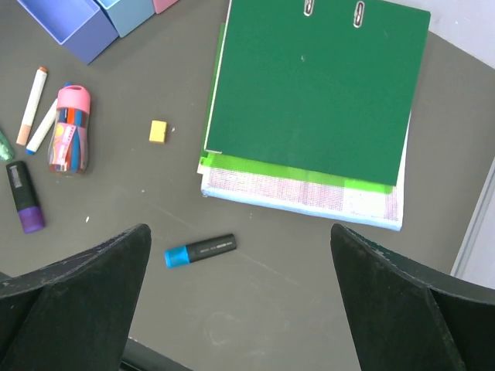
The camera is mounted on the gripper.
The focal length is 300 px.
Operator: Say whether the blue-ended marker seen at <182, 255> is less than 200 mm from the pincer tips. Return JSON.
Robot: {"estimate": false}
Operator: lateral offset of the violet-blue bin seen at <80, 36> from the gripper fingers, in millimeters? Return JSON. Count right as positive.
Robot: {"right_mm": -230}
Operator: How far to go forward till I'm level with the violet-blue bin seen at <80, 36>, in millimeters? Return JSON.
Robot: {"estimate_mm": 353}
